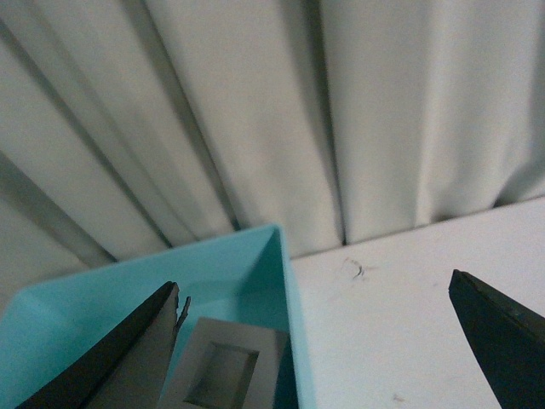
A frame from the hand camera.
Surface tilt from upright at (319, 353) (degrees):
90
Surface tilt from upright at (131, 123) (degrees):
5
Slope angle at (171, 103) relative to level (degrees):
86
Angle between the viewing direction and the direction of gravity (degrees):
48
